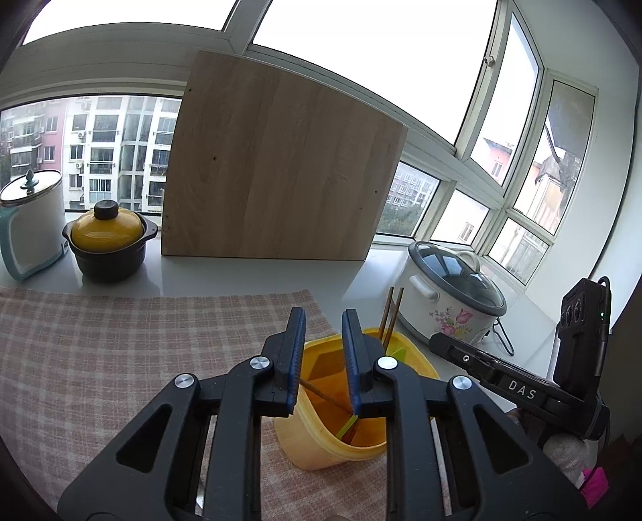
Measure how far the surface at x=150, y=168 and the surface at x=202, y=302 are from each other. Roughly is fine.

Around 33 cm.

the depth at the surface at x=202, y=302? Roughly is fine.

Somewhere near 37 cm.

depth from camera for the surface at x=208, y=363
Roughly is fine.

Estimated at 28 cm.

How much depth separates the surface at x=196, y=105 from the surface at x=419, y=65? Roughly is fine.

About 25 cm.

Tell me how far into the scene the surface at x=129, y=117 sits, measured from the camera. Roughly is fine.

Looks like 34 cm.

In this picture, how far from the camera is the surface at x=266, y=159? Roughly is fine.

45 cm.

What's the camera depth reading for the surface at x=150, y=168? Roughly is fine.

The camera is 43 cm from the surface at x=150, y=168.

